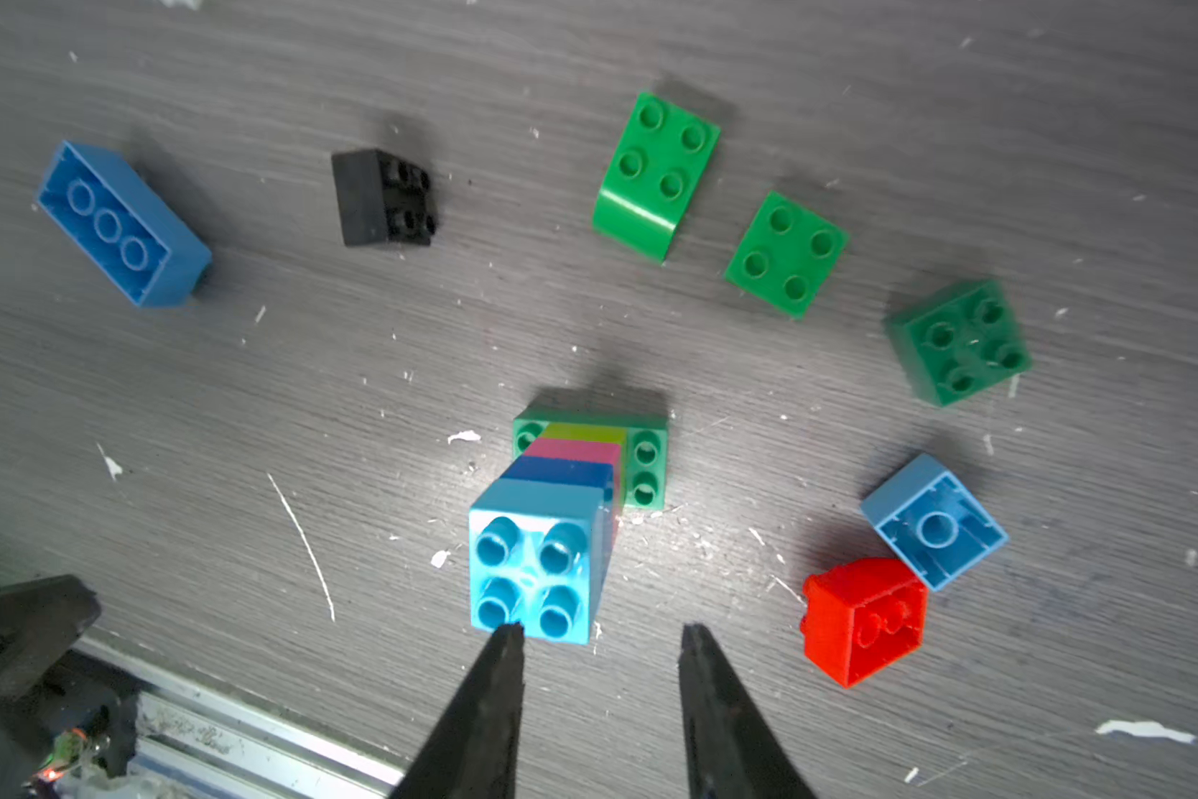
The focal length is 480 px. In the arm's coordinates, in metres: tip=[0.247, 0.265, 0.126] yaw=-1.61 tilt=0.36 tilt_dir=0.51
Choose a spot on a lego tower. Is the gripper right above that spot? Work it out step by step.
Lego tower: at (536, 562)
Where the gripper would land: (662, 468)
Error right in the image ≈ -0.023 m
Error up in the image ≈ 0.003 m
Image right, in the arm's axes = (cos(yaw), sin(yaw)) = (cos(-1.61), sin(-1.61)) = (-0.039, -0.999)
Image up, in the arm's axes = (-sin(yaw), cos(yaw)) = (0.999, -0.039)
Move = error right * image right + error up * image up = -0.023 * (-0.039, -0.999) + 0.003 * (0.999, -0.039) = (0.004, 0.023) m
New position = tip + move = (0.247, 0.265) + (0.004, 0.023) = (0.251, 0.288) m
Length of the move = sqrt(0.004^2 + 0.023^2) = 0.023 m
Lined up (within 0.02 m)? 0.023 >= 0.02, so no
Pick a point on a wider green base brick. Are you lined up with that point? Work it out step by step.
Wider green base brick: at (648, 462)
Where the gripper would land: (662, 468)
Error right in the image ≈ -0.005 m
Error up in the image ≈ 0.003 m
Image right, in the arm's axes = (cos(yaw), sin(yaw)) = (cos(-1.61), sin(-1.61)) = (-0.039, -0.999)
Image up, in the arm's axes = (-sin(yaw), cos(yaw)) = (0.999, -0.039)
Move = error right * image right + error up * image up = -0.005 * (-0.039, -0.999) + 0.003 * (0.999, -0.039) = (0.003, 0.005) m
New position = tip + move = (0.247, 0.265) + (0.003, 0.005) = (0.250, 0.270) m
Length of the move = sqrt(0.003^2 + 0.005^2) = 0.006 m
Lined up (within 0.02 m)? 0.006 < 0.02, so yes
